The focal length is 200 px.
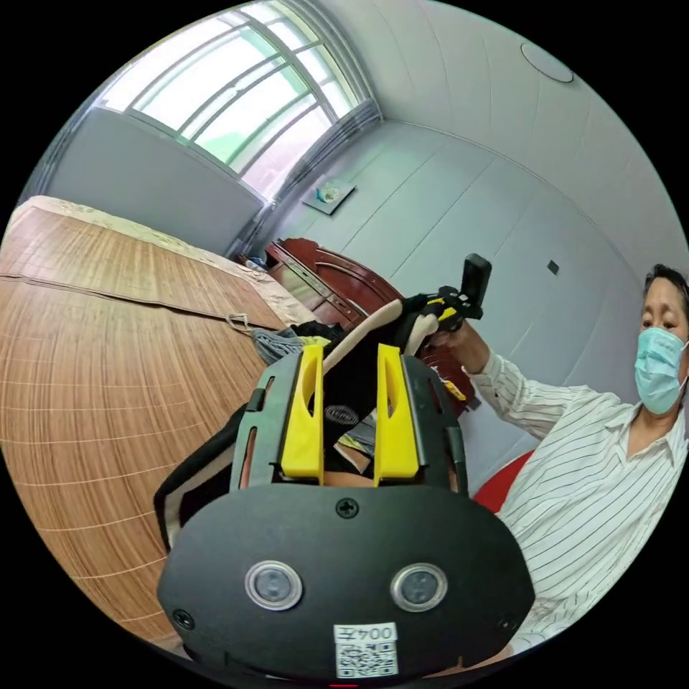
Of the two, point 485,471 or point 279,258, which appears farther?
point 279,258

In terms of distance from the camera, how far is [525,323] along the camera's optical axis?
1287mm

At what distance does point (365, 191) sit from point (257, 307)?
1798 millimetres

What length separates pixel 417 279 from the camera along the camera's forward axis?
1.643 metres

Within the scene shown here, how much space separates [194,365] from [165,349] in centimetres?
9.7

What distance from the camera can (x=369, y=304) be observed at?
1.692 metres

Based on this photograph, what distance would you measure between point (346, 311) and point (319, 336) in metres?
0.609

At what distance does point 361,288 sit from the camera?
173.1 cm

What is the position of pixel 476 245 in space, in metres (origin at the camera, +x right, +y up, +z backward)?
(1.141, 0.922, -1.425)

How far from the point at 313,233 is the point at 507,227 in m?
1.992

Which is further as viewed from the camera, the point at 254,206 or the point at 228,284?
the point at 254,206

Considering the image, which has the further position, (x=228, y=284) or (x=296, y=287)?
(x=296, y=287)

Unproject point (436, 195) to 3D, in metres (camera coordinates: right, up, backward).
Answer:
(0.883, 1.531, -1.534)

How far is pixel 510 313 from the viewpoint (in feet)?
4.391

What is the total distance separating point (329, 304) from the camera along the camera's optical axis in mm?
1647

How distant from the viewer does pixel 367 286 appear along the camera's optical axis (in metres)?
1.713

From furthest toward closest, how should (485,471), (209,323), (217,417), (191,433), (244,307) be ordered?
(485,471), (244,307), (209,323), (217,417), (191,433)

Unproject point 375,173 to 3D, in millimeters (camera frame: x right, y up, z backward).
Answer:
(325, 2028, -1774)

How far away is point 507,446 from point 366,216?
2573mm

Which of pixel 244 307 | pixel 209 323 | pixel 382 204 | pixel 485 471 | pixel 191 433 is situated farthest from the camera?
pixel 382 204

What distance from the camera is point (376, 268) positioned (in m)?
1.781

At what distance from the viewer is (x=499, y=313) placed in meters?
1.377

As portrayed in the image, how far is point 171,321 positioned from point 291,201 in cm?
240.9
